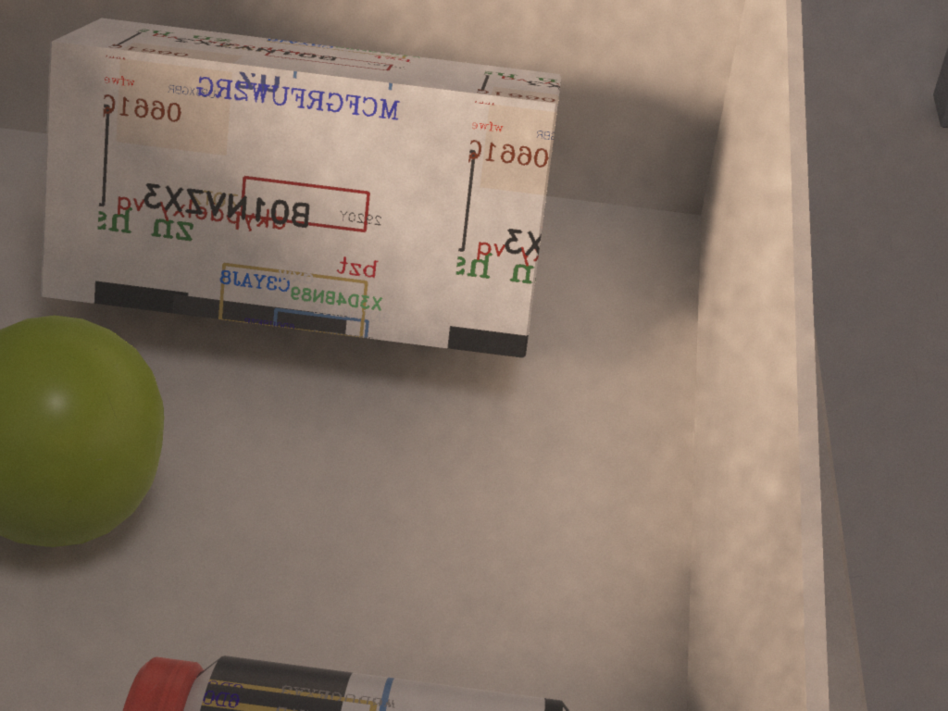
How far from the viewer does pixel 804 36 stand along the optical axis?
189.1 centimetres

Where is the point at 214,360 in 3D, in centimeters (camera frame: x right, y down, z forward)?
(-9.2, 0.2, 63.1)

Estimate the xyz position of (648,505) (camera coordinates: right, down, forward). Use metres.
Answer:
(0.058, 0.050, 0.597)

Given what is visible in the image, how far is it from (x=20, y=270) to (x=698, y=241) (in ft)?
0.845

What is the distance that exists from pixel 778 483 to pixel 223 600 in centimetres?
21.1

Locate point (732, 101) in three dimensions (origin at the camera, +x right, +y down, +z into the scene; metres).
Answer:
(0.092, -0.091, 0.637)

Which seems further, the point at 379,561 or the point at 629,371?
the point at 629,371

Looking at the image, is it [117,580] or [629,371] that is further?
[629,371]

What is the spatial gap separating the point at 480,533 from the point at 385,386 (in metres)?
0.073

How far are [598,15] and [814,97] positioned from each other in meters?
1.210

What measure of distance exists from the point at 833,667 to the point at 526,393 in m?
0.145

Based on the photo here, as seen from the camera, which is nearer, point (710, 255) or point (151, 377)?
point (151, 377)

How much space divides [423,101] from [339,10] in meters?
0.098

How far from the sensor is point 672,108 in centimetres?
67.4

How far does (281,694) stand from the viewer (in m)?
0.454

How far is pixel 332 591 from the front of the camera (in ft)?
1.843

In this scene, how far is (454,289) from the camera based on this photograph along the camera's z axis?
1.962ft

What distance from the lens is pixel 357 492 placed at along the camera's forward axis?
592mm

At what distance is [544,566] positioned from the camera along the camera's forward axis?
0.575 metres

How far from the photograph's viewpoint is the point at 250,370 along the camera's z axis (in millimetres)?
628

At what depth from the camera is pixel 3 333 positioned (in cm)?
53.9
